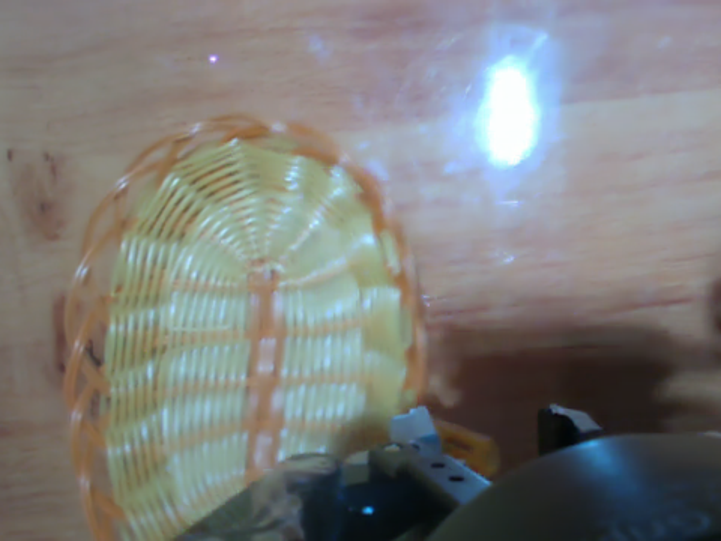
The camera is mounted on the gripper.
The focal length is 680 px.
what depth is the spot at pixel (182,466) at
A) 64.9 cm
B) 30.9 cm
B

Could you check which is nearer to the camera, the spot at pixel (9,516) or the spot at pixel (619,160)?
A) the spot at pixel (619,160)
B) the spot at pixel (9,516)
A

From the spot at pixel (657,36), how far is the spot at pixel (619,160)?
A) 7.7 cm
B) 5.0 cm
C) 3.3 cm
D) 2.1 cm
B

What distance separates the spot at pixel (657,36) from the camera?
A) 52.5 cm
B) 27.2 cm
C) 101.2 cm
B

Is the spot at pixel (245,459) less than 21 cm from the camera?
A) No
B) Yes
A

how far between the spot at pixel (567,364) and the spot at pixel (499,295)
A) 4.1 cm
B) 8.4 cm
A

So is the spot at pixel (567,364) further from the camera than 70 cm, would you say?
A) Yes
B) No
B

How far back from the lens is the spot at pixel (499,295)?
A) 10.4 cm
B) 48.7 cm
C) 29.1 cm
D) 17.4 cm
C

